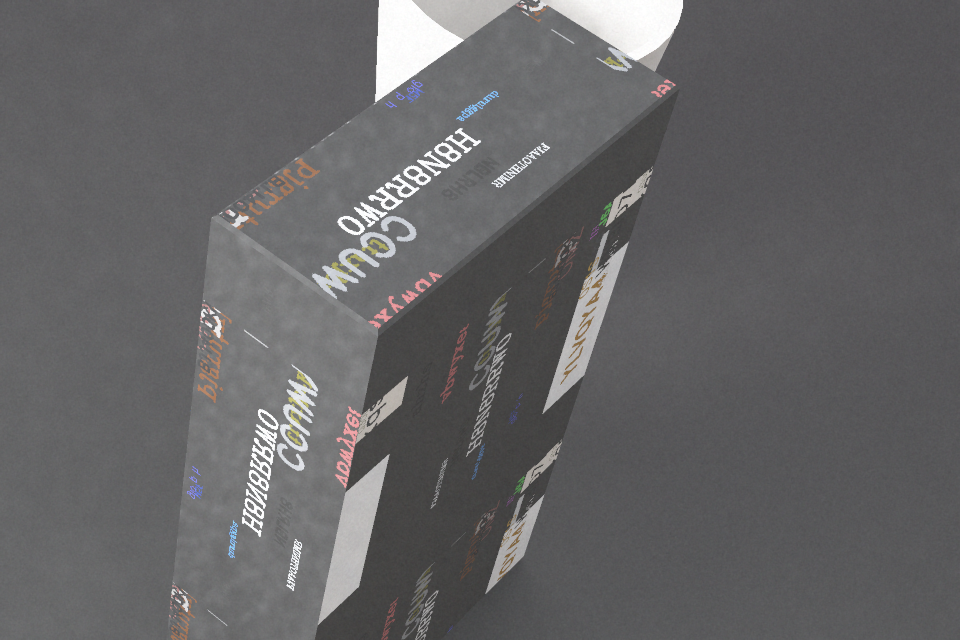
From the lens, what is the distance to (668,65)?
65.3cm

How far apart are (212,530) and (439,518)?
5.1 centimetres

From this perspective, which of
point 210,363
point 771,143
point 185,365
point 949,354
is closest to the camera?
point 210,363

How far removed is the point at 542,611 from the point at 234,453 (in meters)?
0.143

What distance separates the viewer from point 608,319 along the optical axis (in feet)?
1.863

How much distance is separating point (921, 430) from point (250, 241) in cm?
28.4

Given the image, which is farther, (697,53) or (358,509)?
(697,53)

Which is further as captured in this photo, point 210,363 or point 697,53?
point 697,53

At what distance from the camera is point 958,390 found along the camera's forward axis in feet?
1.883

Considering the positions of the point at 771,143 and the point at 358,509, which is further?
the point at 771,143

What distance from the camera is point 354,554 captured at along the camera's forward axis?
0.385 m

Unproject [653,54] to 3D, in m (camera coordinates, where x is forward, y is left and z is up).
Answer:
(0.485, -0.044, 0.067)

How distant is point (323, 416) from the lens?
350 mm

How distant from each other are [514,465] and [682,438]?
10.8 centimetres

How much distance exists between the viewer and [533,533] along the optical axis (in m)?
0.510

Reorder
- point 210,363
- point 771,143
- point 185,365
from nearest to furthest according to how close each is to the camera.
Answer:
point 210,363 → point 185,365 → point 771,143

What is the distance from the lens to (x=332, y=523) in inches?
14.46

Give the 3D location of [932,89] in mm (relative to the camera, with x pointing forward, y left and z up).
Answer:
(670, -157, 80)

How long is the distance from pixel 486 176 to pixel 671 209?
25.5 centimetres

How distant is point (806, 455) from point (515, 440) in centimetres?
14.1

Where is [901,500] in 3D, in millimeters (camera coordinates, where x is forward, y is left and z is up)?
(541, -118, -51)

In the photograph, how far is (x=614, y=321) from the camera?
0.568 metres

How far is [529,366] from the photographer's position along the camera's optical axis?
410mm
